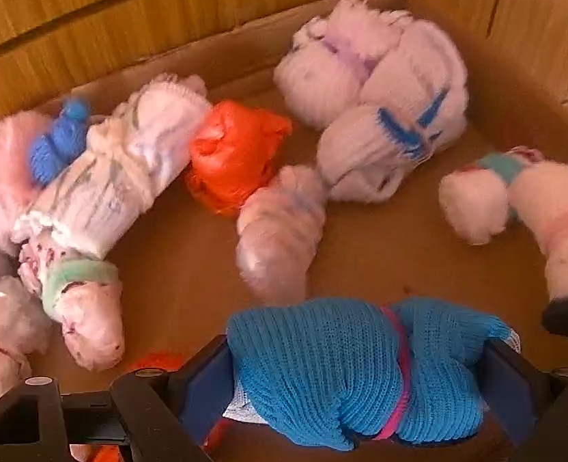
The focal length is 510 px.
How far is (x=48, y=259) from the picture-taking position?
18.7cm

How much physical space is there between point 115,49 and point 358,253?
5.72 inches

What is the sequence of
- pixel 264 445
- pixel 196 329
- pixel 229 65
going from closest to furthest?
1. pixel 264 445
2. pixel 196 329
3. pixel 229 65

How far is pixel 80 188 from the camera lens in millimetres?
183

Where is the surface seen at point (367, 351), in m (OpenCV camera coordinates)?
(0.021, 0.031, 0.130)

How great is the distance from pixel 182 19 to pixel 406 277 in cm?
15.6

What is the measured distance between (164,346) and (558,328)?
14.3cm

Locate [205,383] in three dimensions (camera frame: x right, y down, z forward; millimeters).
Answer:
(-20, 36, 119)

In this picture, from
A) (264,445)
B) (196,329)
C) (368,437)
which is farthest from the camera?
(196,329)

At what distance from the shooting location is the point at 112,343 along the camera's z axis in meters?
0.181

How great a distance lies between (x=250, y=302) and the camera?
0.202 meters

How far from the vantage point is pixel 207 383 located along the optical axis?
120 millimetres

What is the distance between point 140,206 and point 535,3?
0.316m

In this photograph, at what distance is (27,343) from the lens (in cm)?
18.0

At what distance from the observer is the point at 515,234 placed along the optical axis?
0.694 feet

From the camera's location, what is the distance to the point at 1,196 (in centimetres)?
19.1

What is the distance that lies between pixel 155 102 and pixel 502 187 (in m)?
0.144

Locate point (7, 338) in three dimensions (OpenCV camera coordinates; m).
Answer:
(-0.105, 0.039, 0.170)

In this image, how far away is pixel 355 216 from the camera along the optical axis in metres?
0.222

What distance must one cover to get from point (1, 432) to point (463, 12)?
33.6cm

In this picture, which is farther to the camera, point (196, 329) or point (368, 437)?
point (196, 329)

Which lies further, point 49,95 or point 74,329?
point 49,95

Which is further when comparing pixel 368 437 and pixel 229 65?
pixel 229 65
